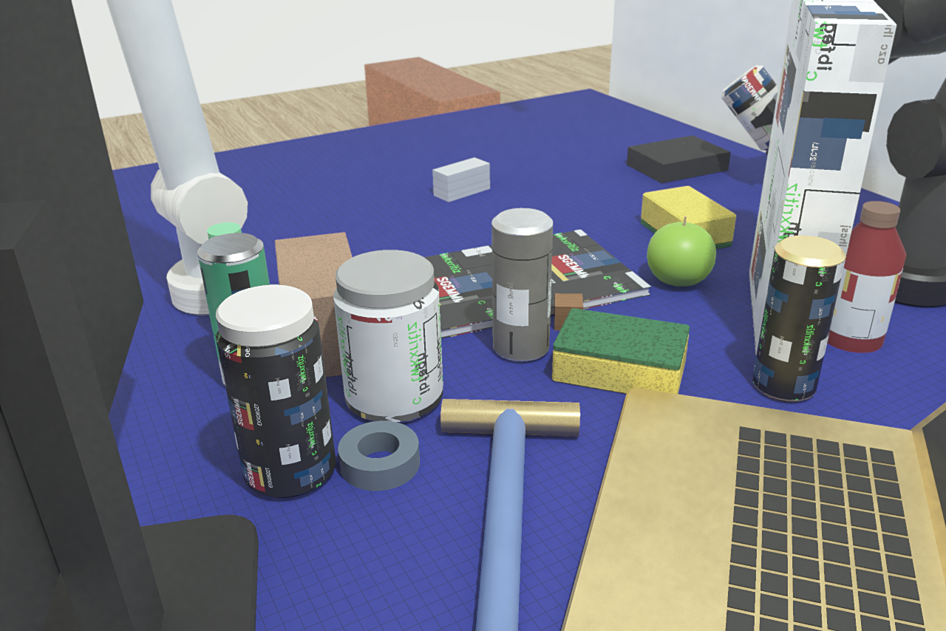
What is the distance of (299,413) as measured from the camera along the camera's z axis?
0.58m

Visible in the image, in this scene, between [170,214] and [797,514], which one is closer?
[797,514]

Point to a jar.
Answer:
(389, 335)

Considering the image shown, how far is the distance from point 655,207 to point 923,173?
295mm

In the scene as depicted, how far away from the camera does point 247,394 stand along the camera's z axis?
571mm

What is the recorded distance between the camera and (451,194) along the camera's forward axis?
1122 millimetres

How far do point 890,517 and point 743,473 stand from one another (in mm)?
99

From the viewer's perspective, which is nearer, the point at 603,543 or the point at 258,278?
the point at 603,543

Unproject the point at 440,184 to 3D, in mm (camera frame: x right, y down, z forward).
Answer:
(-43, -175, 1124)

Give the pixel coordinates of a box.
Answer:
(819, 128)

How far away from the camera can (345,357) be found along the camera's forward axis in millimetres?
679

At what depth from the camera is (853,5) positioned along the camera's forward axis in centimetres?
67.3

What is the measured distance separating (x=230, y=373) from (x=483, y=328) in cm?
31.4

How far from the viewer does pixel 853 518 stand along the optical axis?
573 mm

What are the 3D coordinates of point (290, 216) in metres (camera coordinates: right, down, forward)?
(-0.236, -0.128, 1.090)

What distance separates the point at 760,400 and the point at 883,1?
0.49 meters

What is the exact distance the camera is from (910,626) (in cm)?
49.4

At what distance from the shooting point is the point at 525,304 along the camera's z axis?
0.74m

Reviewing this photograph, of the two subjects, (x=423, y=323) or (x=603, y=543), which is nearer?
(x=603, y=543)
